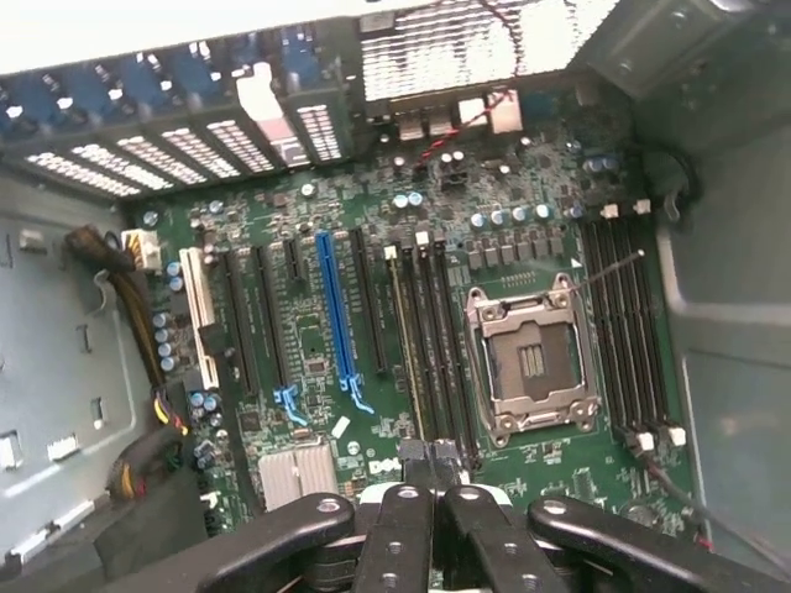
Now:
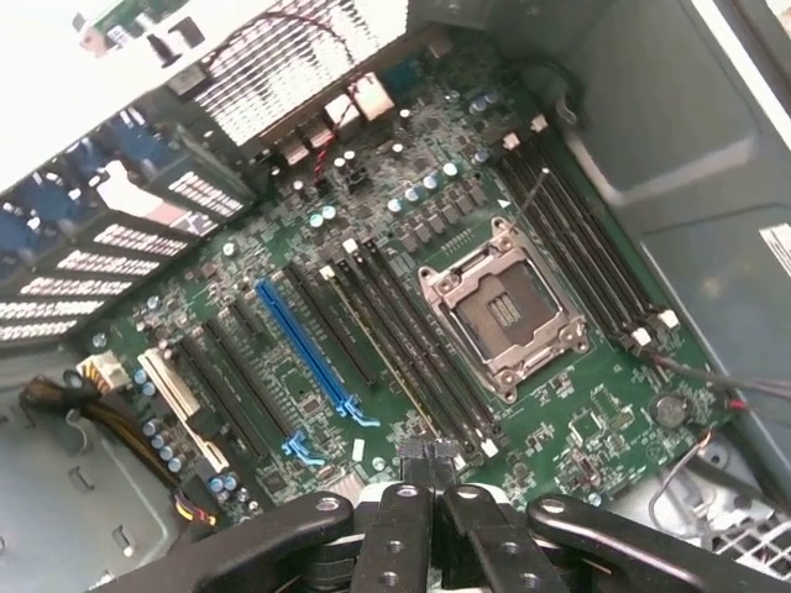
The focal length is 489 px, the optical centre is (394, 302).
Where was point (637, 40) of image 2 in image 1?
[782, 173]
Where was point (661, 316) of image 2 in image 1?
[671, 431]
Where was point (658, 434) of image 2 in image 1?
hidden
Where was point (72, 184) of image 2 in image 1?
[217, 67]
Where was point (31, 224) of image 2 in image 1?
[163, 85]
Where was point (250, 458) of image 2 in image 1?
[239, 390]
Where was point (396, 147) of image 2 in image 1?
[503, 168]
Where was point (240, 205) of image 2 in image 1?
[338, 155]
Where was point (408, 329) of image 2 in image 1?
[437, 337]
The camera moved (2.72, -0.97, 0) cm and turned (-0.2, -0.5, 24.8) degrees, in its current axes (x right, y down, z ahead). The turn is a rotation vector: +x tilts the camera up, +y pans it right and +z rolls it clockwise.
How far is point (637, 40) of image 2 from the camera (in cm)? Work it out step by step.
In image 1: (782, 173)
Lens distortion: small
Without the rotation = (782, 173) rotated by (0.2, 0.5, -24.8) degrees = (698, 17)
Disparity in x = 698 - 637 = 61 px
Pixels from centre = 698 - 394 = 304 px
Depth = (focal length * move right - pixels from centre * move ahead) / disparity = (489 * 2.72 - 304 * 0) / 61 = (1330.08 - 0) / 61 = 1330.08 / 61 = 21.8 cm
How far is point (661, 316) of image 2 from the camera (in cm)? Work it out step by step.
In image 1: (671, 431)
Lens distortion: small
Without the rotation = (671, 431) rotated by (0.2, 0.5, -24.8) degrees = (705, 300)
Disparity in x = 705 - 661 = 44 px
Pixels from centre = 705 - 394 = 311 px
Depth = (focal length * move right - pixels from centre * move ahead) / disparity = (489 * 2.72 - 311 * 0) / 44 = (1330.08 - 0) / 44 = 1330.08 / 44 = 30.2 cm
